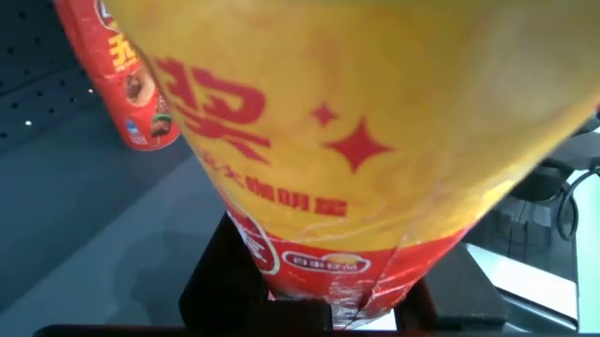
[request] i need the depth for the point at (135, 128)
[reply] 0.307 meters or so.
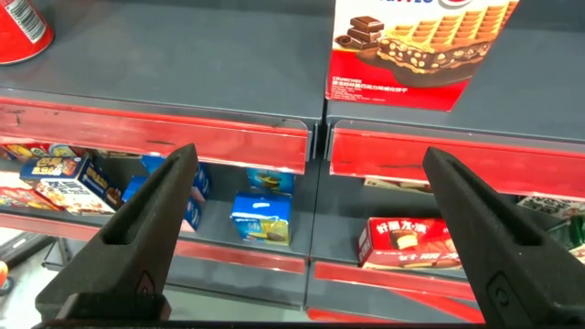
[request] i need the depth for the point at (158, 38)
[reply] 0.278 meters or so.
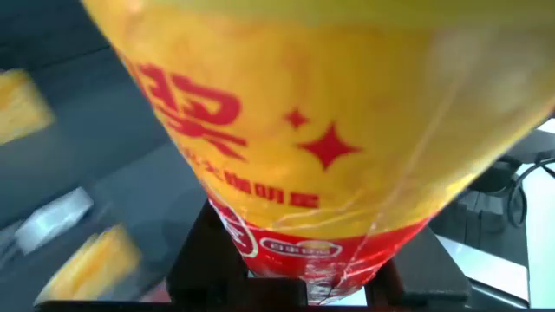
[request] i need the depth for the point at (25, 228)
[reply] 0.243 meters or so.
